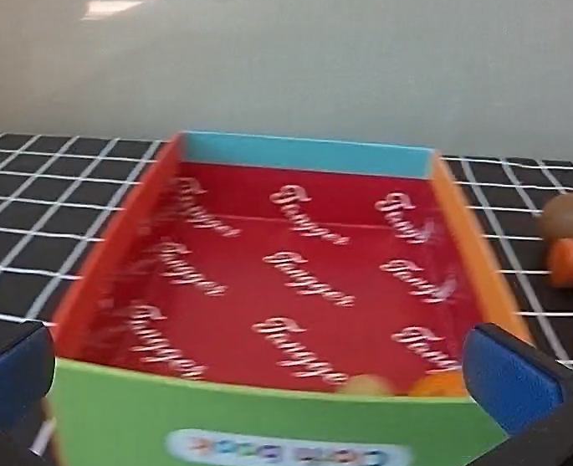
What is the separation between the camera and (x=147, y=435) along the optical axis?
183mm

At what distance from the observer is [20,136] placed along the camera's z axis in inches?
21.38

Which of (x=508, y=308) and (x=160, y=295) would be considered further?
(x=160, y=295)

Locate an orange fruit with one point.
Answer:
(435, 384)

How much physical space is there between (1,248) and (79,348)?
0.573 ft

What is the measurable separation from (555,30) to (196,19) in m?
0.339

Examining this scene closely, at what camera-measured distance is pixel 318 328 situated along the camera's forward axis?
0.312 m

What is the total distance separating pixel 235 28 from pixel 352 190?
9.38 inches

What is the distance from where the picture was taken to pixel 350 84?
567mm

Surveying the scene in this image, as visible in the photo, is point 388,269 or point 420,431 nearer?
point 420,431

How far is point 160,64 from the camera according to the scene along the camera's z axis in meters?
0.569

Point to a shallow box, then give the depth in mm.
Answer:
(262, 424), 177 mm

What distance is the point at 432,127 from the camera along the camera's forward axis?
1.902 ft

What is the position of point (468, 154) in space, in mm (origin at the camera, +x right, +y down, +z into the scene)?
(177, -74, 588)

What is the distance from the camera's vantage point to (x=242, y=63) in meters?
0.565

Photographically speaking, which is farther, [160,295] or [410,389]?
[160,295]

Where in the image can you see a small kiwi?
(364,384)

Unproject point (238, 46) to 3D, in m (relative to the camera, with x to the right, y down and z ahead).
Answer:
(-0.043, -0.171, 0.557)

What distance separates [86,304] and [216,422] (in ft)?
0.286

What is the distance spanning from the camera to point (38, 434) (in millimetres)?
230
